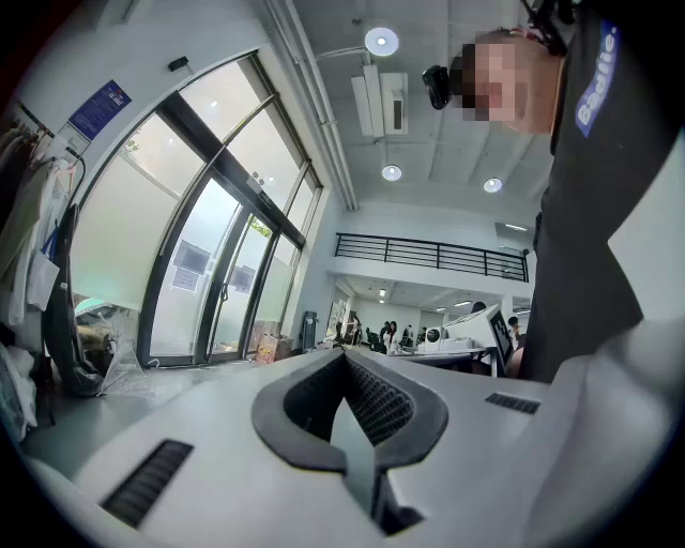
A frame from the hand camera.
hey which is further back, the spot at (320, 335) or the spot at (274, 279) The spot at (320, 335)
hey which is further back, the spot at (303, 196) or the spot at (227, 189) The spot at (303, 196)
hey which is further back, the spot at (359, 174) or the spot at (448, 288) The spot at (359, 174)
